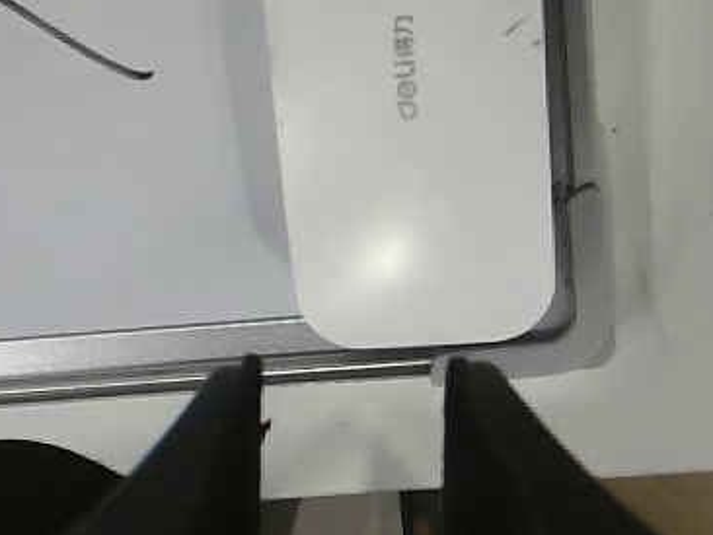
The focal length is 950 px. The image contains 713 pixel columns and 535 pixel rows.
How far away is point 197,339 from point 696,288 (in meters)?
0.135

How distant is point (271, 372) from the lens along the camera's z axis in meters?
0.255

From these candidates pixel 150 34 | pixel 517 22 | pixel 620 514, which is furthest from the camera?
pixel 150 34

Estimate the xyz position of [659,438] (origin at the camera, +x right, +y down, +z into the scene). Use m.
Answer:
(0.084, 0.048, 0.269)

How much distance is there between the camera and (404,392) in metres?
0.271

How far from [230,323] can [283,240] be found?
27 millimetres

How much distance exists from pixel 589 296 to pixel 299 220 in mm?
77

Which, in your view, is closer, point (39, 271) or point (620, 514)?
point (620, 514)

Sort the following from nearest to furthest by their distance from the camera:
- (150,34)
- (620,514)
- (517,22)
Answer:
(620,514), (517,22), (150,34)

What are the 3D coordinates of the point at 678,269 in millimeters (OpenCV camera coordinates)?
(86, 0, 257)

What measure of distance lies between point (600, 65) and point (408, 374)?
95mm

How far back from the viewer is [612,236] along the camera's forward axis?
0.842 ft

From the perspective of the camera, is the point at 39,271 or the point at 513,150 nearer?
the point at 513,150

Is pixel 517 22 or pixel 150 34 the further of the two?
pixel 150 34

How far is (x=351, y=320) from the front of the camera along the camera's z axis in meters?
0.227

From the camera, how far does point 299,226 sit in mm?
220

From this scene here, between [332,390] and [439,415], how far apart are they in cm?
3.1

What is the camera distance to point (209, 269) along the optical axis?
0.257 m

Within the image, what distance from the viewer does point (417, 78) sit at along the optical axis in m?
0.208

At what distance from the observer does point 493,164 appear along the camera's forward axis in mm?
212

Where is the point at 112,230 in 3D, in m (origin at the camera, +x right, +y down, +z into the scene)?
(-0.066, -0.010, 0.256)

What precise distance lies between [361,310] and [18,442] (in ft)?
0.400

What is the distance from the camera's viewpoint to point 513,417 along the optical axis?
0.102 meters
